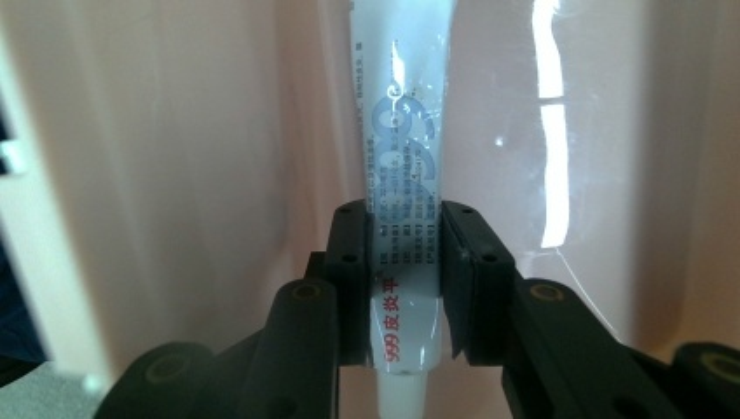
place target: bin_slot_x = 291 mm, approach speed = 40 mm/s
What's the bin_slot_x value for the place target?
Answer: 291 mm
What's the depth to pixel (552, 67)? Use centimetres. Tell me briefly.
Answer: About 15.2 cm from the camera.
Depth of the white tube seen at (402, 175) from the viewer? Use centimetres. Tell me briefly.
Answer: Its depth is about 9.1 cm.
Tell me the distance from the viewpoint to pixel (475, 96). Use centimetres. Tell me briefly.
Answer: Roughly 16.1 cm from the viewpoint.
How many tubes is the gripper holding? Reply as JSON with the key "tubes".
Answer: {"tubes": 1}
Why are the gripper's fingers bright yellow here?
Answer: They aren't yellow, the gripper's fingers are black.
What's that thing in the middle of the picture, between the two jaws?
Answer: It's a white squeeze tube with Chinese printing on it.
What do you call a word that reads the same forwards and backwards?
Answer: It's called a palindrome.
